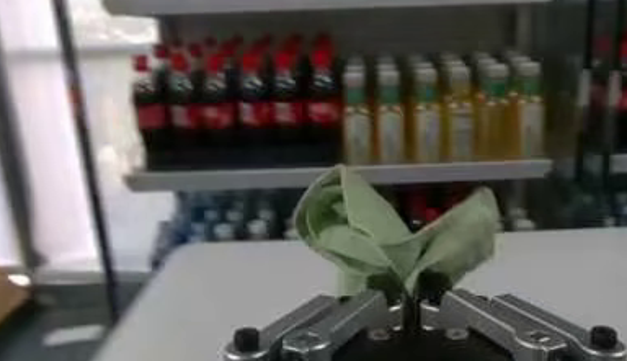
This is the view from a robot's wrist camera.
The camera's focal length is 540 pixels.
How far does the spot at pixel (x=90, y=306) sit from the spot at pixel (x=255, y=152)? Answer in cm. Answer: roughly 117.2 centimetres
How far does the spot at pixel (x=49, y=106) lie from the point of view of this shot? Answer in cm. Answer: Around 183.4 centimetres.
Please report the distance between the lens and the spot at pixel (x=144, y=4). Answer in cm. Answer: Somewhere near 107.4 centimetres.
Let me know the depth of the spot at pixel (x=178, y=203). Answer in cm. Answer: Estimated at 140.1 centimetres.
